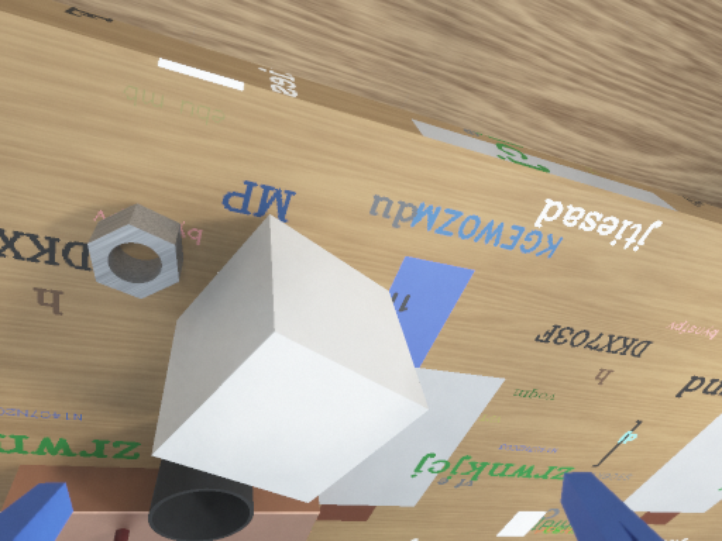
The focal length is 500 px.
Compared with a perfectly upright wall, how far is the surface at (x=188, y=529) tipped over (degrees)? 3°.
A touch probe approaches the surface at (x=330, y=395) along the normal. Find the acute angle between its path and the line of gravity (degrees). 0°.
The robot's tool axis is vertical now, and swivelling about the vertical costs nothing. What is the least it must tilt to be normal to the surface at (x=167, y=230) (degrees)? 90°.
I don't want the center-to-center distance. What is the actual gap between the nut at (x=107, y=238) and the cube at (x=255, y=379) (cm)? 1.3 cm.
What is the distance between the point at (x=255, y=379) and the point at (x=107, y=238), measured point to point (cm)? 6.6 cm.
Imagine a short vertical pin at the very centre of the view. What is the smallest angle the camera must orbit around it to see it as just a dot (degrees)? 38°.
